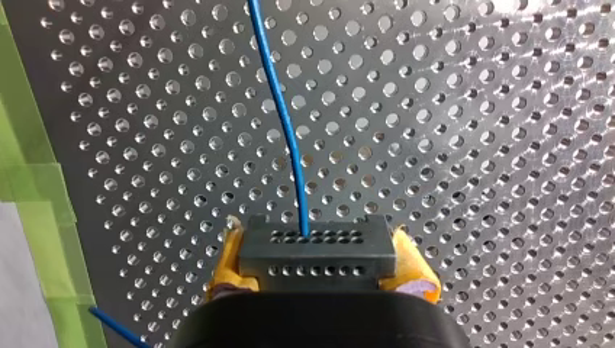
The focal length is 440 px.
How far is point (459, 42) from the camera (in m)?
0.27
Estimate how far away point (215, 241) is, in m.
0.32
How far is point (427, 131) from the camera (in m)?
0.29
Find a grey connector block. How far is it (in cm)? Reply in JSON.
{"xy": [338, 260], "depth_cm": 11.3}
